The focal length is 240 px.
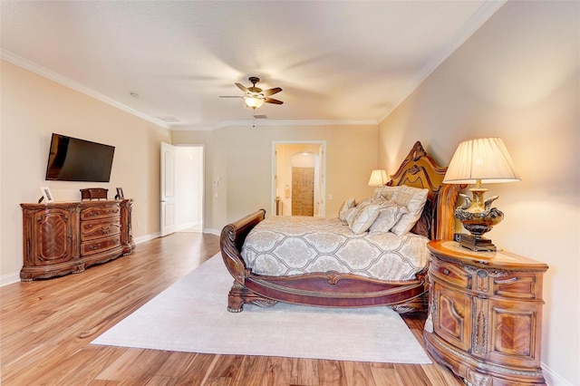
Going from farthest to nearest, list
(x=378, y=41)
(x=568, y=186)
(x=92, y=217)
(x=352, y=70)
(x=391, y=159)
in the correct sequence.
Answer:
(x=391, y=159) > (x=92, y=217) > (x=352, y=70) > (x=378, y=41) > (x=568, y=186)

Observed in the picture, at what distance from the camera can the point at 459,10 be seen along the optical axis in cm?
206

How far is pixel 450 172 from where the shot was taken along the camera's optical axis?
1.83m

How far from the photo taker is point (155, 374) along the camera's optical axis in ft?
5.22

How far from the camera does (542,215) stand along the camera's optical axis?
157 centimetres

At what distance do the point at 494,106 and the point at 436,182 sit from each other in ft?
3.26

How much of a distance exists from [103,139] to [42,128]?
1011 mm

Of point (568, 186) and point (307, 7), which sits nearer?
point (568, 186)

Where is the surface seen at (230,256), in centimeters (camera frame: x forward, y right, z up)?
(239, -59, -63)

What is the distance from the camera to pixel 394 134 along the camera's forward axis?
14.4ft

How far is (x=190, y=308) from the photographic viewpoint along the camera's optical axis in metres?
2.44

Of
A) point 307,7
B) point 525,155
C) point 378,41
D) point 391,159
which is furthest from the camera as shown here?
point 391,159

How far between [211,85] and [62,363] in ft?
11.5

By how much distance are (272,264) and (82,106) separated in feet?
13.5

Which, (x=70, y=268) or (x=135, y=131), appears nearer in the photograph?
(x=70, y=268)

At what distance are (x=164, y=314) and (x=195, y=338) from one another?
0.55 m

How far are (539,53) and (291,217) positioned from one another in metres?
2.83

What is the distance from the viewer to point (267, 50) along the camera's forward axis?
8.95 ft

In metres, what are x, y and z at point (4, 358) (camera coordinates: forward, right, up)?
(1.71, -2.03, -1.17)

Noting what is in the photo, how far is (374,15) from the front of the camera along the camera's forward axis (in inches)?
84.4

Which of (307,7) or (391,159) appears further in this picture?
(391,159)

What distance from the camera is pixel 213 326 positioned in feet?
7.00

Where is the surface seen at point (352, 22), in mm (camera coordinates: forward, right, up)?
(2230, 574, 1578)
